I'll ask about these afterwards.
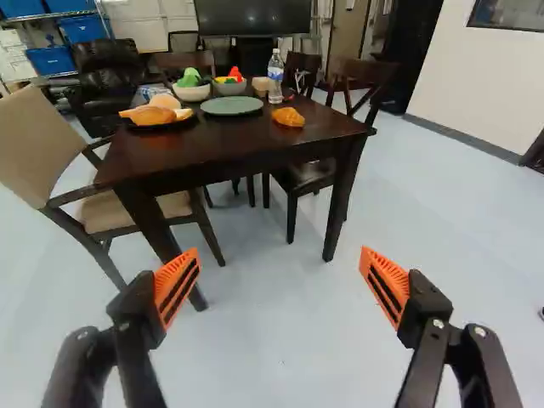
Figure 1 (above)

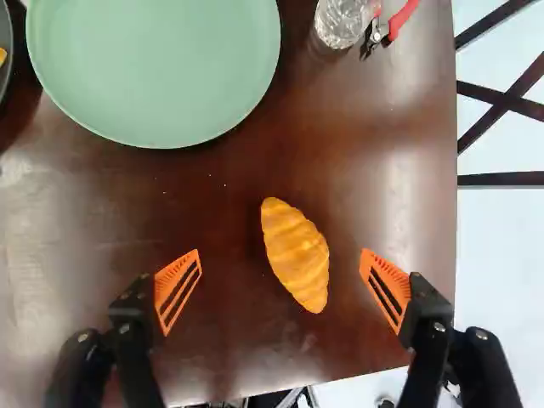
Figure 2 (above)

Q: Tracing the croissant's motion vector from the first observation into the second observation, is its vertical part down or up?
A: down
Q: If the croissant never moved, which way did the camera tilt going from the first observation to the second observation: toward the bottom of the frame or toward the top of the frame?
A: toward the top of the frame
